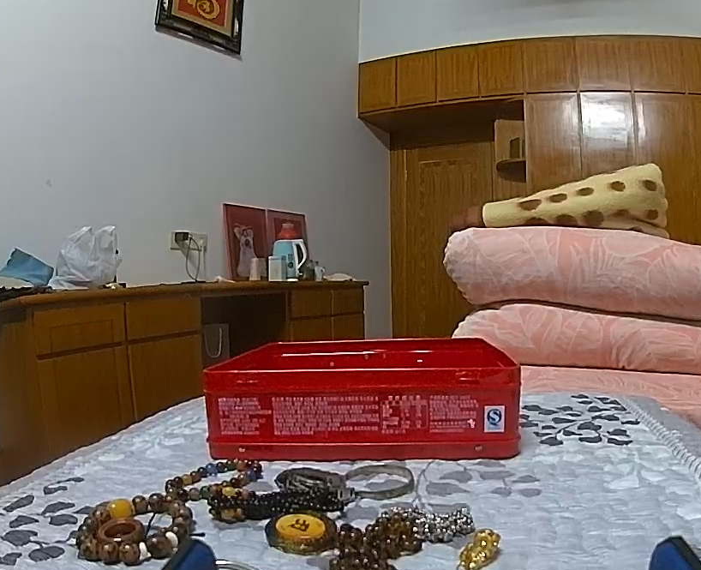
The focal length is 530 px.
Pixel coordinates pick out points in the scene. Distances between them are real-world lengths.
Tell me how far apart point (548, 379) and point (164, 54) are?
8.000ft

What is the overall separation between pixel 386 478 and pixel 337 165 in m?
3.637

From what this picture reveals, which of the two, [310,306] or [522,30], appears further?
[522,30]

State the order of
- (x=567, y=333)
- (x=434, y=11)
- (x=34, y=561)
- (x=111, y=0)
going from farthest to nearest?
(x=434, y=11)
(x=111, y=0)
(x=567, y=333)
(x=34, y=561)

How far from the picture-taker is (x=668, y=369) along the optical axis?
3.084ft

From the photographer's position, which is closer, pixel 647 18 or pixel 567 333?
pixel 567 333

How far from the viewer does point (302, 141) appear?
3.458 metres

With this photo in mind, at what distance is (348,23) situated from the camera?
3.919 meters

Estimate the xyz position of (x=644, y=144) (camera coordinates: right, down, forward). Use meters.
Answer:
(1.869, -1.025, 3.025)

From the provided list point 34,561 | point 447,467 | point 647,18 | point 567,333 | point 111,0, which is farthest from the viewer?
point 647,18

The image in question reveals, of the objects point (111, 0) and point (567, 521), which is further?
point (111, 0)

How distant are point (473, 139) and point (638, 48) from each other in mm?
1515

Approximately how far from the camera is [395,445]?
36.9cm

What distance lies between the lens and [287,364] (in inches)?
23.61

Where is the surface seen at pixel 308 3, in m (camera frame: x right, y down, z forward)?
(-0.371, -2.071, 3.464)

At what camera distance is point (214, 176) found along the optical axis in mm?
2776

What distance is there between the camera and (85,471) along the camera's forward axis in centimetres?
35.5

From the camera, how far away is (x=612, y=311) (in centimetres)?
102.1

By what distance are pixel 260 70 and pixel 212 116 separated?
545 millimetres

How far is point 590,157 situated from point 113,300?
294.9 cm

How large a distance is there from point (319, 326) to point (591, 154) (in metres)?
2.107

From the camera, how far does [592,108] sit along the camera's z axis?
3.194 meters

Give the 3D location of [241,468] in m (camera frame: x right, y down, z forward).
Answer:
(-0.081, 0.126, 0.354)
